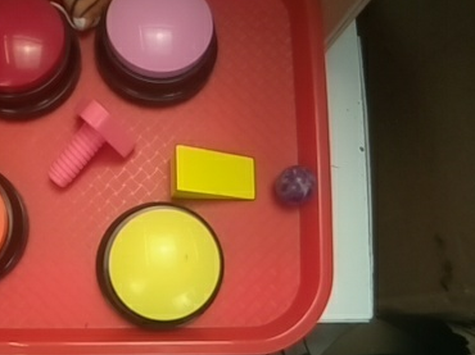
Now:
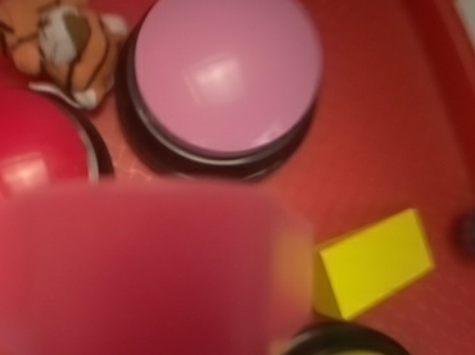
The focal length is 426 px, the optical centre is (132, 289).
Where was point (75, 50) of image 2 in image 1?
out of view
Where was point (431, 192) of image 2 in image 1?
[269, 155]
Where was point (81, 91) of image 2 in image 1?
[77, 17]
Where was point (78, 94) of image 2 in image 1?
[76, 18]
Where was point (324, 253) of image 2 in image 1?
[180, 149]
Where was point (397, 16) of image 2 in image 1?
[286, 46]
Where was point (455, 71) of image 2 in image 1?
[307, 86]
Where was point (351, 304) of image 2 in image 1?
[185, 185]
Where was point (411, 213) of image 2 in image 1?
[251, 160]
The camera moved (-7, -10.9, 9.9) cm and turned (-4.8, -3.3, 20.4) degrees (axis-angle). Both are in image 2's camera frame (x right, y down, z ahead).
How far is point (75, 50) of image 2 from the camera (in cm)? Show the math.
Match in image 1: out of view, so can't triangulate
Depth by eye ≈ 16.7 cm
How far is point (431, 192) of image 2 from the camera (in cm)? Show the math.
Match in image 1: (269, 155)
Lens distortion: too large to triangulate
Depth by eye ≈ 19.3 cm
